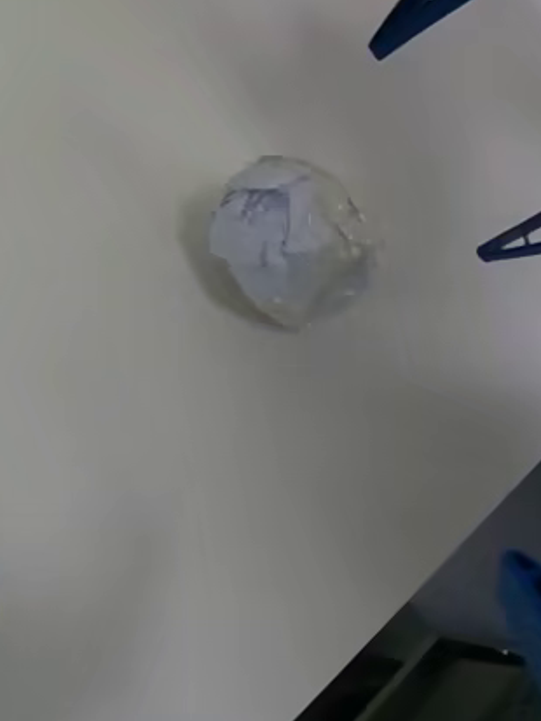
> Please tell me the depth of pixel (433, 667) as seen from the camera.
55.9 centimetres
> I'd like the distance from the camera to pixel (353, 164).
40.6 centimetres
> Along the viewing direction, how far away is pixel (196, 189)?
35.5 centimetres
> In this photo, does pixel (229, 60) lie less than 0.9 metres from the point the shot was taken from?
yes
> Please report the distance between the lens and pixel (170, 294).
32.9 centimetres
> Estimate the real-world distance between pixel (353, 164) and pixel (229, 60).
9.2 centimetres
